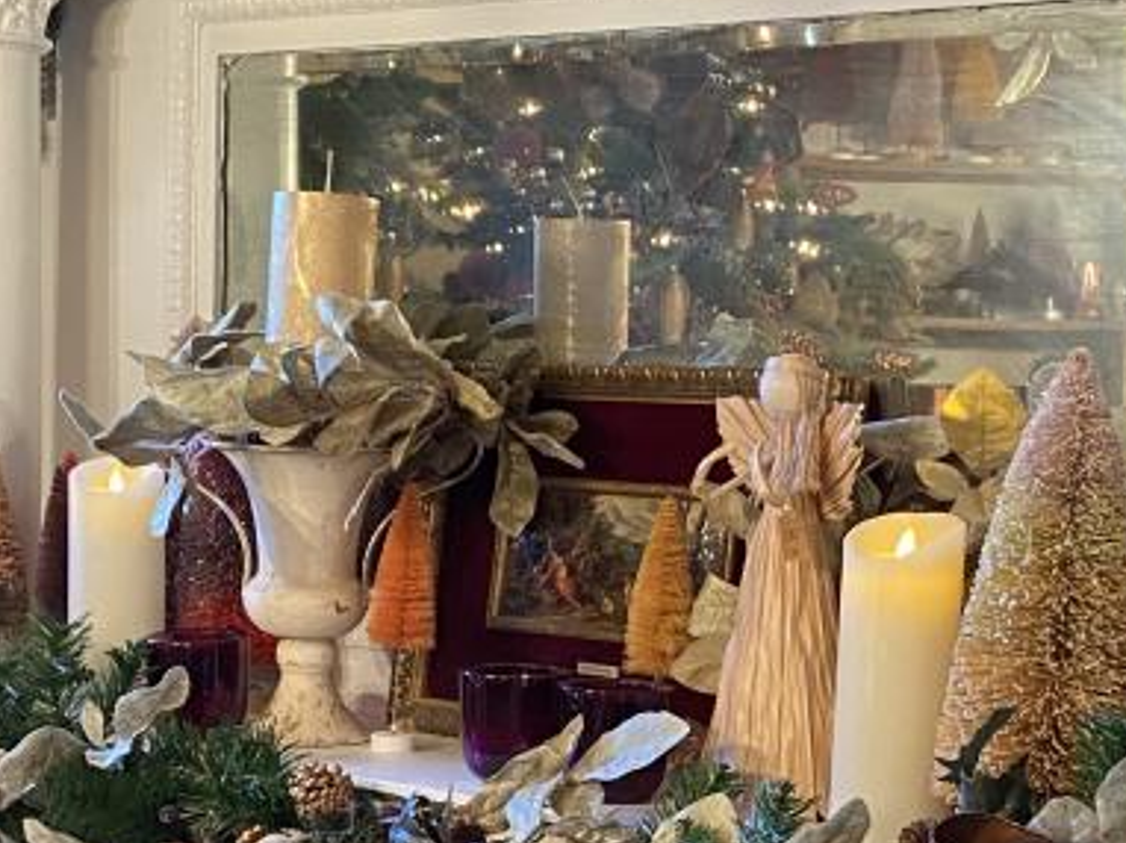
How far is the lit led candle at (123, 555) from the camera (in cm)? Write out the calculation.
Opposite edges: (104, 454), (104, 656)
Actual size ≈ 15.2 cm
Size in the image = 656 − 454 = 202 px
Focal length ≈ 2470 px
Depth = focal length × actual size ÷ size in the image = 2470 × 15.2 ÷ 202 = 185.9 cm
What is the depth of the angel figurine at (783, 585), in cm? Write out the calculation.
Opposite edges: (792, 350), (749, 781)
Actual size ≈ 26.2 cm
Size in the image = √((792 − 749)² + (781 − 350)²) = 433 px
Depth = focal length × actual size ÷ size in the image = 2470 × 26.2 ÷ 433 = 149.5 cm
